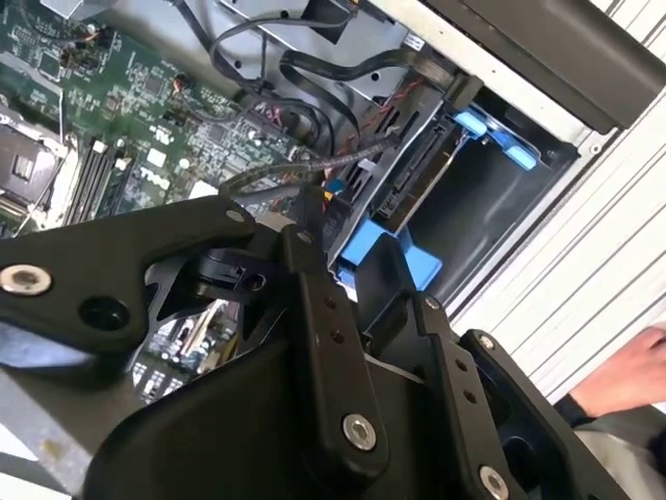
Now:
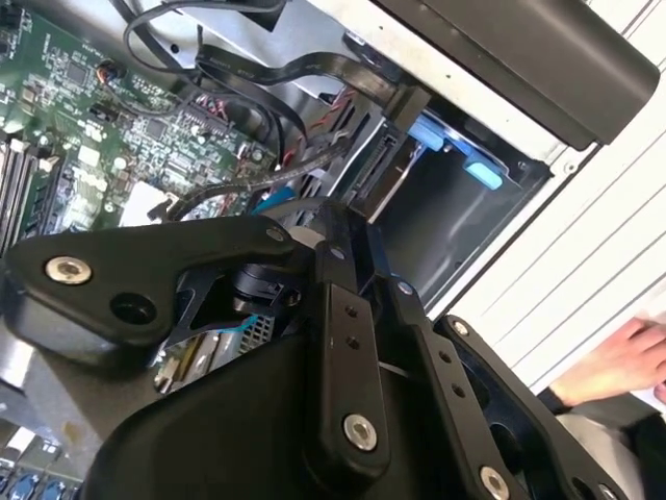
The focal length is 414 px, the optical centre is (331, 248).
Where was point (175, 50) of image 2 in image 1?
[238, 66]
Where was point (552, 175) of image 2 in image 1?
[579, 155]
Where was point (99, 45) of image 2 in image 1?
[175, 61]
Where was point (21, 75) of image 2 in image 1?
[106, 87]
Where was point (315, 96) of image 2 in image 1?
[369, 98]
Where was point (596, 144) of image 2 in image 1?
[617, 128]
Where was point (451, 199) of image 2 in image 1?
[485, 190]
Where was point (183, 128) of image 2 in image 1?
[241, 133]
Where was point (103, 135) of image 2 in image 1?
[170, 139]
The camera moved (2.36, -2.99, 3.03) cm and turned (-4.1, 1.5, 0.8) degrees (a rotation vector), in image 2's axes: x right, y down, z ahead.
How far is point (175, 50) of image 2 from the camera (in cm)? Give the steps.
Same point in image 1: (238, 66)
Lens distortion: small
Without the rotation = (238, 66) rotated by (4.1, -1.5, -0.8) degrees = (220, 30)
Parallax in x = 220 − 175 = 45 px
Pixels from centre = 220 − 331 = -111 px
Depth = (focal length × move right − pixels from centre × move ahead) ÷ parallax = (414 × 2.36 − (-111) × 3.03) ÷ 45 = (977.04 − (-336.33)) ÷ 45 = 1313.37 ÷ 45 = 29.2 cm
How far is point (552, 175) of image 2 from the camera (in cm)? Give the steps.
Same point in image 1: (579, 155)
Lens distortion: small
Without the rotation = (579, 155) rotated by (4.1, -1.5, -0.8) degrees = (568, 122)
Parallax in y = 122 − 175 = -53 px
Pixels from centre = 122 − 248 = -126 px
Depth = (focal length × move down − pixels from centre × move ahead) ÷ parallax = (414 × (-2.99) − (-126) × 3.03) ÷ (-53) = (-1237.86 − (-381.78)) ÷ (-53) = -856.08 ÷ (-53) = 16.2 cm
